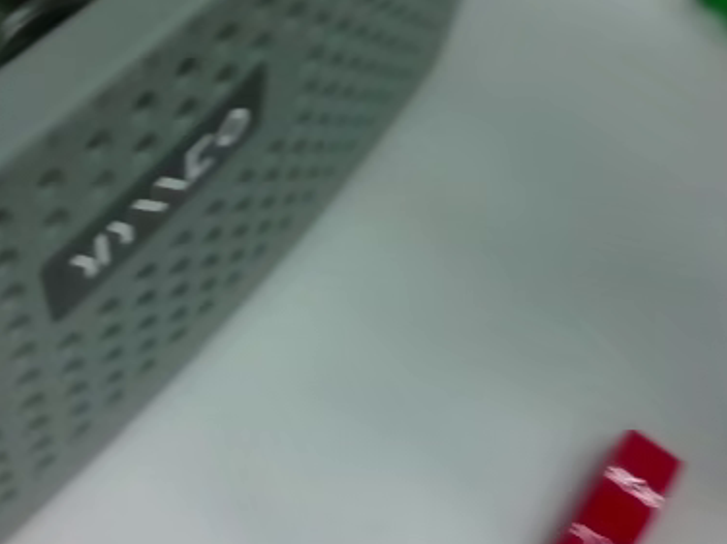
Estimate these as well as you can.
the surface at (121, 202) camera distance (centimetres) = 19.7
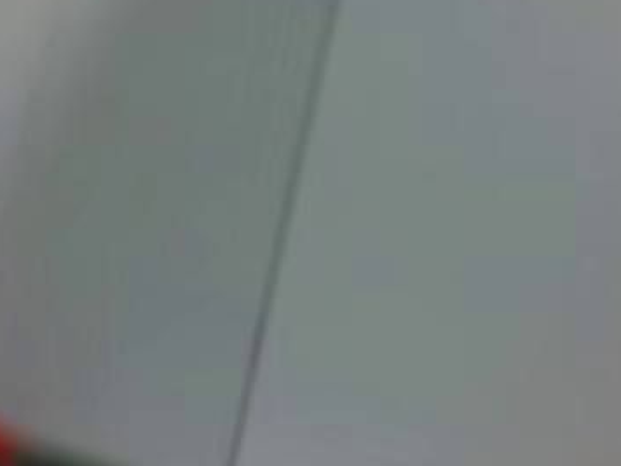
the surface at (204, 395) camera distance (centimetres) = 93.0
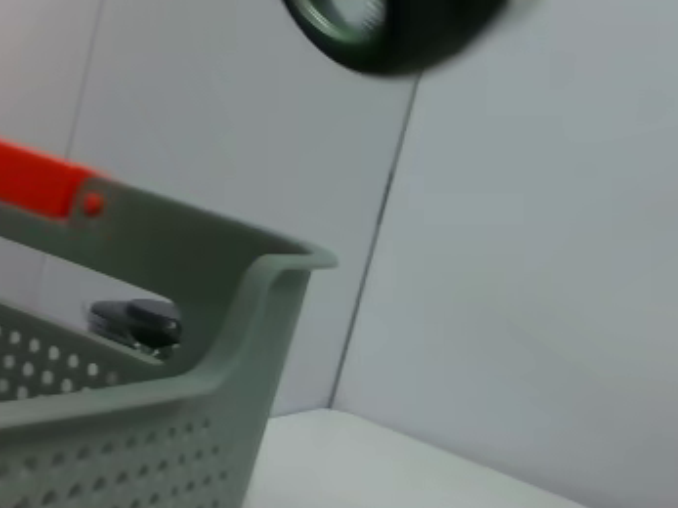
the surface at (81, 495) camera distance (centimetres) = 30.6
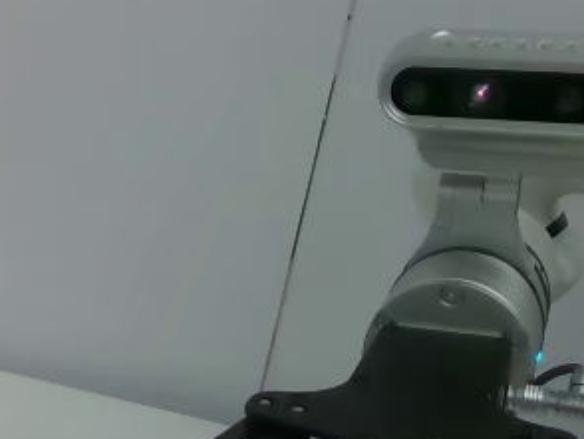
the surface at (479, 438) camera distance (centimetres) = 32.6
